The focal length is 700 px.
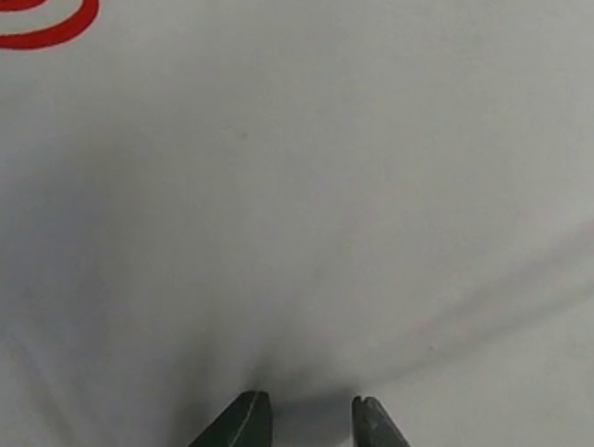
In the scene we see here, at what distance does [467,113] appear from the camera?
0.136 metres

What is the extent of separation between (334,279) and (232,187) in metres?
0.028

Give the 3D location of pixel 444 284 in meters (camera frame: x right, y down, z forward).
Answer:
(0.031, 0.013, 0.147)

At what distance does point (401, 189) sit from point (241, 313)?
41 millimetres

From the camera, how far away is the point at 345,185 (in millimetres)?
138

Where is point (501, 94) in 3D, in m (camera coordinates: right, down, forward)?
(0.040, -0.025, 0.135)

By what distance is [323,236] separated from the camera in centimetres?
14.0

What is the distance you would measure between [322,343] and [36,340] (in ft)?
0.187

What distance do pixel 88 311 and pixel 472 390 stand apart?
3.40 inches

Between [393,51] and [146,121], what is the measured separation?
0.152 ft

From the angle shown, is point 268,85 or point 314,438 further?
point 314,438

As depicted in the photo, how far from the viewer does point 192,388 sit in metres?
0.147

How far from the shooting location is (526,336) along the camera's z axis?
15.5 centimetres

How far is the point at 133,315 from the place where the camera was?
0.139 metres

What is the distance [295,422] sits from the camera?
0.154m

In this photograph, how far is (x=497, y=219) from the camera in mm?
144

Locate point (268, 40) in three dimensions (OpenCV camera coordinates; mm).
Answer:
(-5, -32, 126)

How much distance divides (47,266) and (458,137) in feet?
0.269

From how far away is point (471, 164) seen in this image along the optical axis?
13.9 cm
